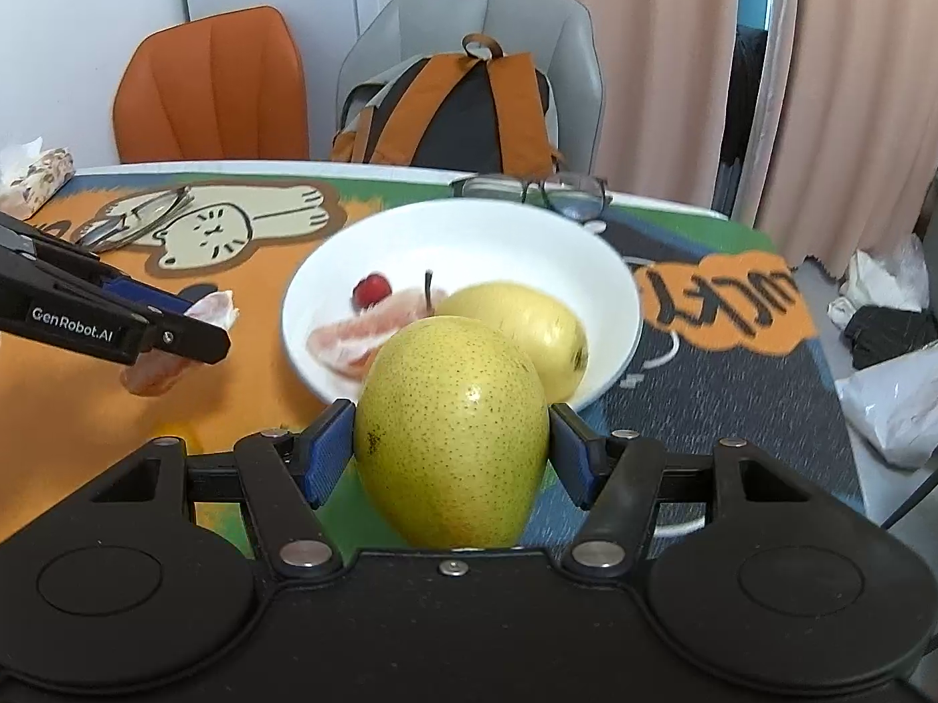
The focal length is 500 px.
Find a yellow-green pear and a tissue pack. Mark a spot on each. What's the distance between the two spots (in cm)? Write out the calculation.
Yellow-green pear: pixel (449, 424), depth ≈ 11.3 cm
Tissue pack: pixel (35, 180), depth ≈ 50.4 cm
Offset across the image ≈ 61.3 cm
Depth offset = 50.4 − 11.3 = 39.1 cm
Distance = √(offset across the image² + depth offset²) = √(61.3² + 39.1²) = 72.7 cm
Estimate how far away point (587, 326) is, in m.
0.280
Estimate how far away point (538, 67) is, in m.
0.735
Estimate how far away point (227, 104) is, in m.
1.008
